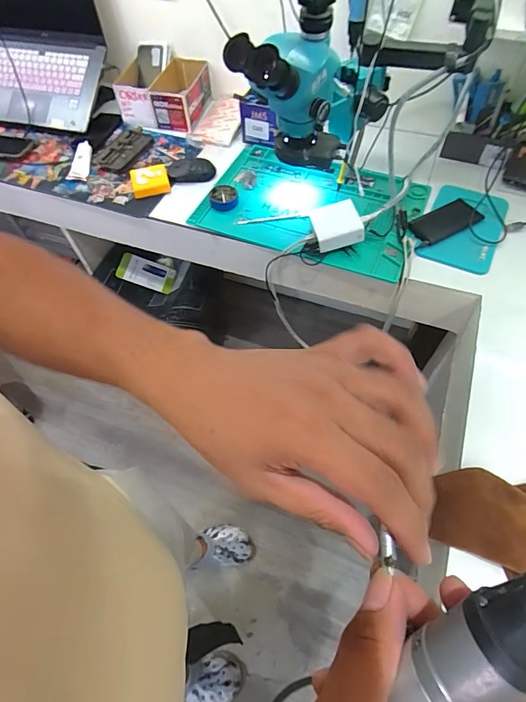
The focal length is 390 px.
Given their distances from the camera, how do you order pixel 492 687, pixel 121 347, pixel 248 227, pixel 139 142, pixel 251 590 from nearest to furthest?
pixel 492 687 < pixel 121 347 < pixel 248 227 < pixel 139 142 < pixel 251 590

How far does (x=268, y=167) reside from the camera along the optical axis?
0.887m

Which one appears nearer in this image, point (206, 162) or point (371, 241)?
point (371, 241)

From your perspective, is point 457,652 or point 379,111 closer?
point 457,652

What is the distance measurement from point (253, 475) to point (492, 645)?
11.1cm

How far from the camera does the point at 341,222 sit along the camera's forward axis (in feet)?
2.387

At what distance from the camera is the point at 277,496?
20.0cm

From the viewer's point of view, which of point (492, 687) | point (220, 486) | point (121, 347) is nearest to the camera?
point (492, 687)

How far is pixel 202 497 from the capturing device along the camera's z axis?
4.220ft

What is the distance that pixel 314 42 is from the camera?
57.4 cm

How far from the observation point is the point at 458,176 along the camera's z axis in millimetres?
841

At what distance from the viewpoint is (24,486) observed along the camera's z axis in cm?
20.5

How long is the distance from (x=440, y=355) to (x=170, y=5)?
96.2cm

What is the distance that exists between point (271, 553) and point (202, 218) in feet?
3.199

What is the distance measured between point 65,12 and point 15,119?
26.8cm

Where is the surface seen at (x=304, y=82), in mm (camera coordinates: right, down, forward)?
(61, -394, 576)

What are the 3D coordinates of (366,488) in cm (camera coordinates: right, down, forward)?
(4.7, 6.2, 17.7)

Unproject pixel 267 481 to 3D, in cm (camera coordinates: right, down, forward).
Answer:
(0.2, 6.6, 19.8)

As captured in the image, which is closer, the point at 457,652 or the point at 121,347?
the point at 457,652

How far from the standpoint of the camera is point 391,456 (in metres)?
0.184

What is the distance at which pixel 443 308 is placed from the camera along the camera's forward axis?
720 mm

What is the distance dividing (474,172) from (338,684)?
954 millimetres

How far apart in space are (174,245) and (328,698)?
2.822 ft
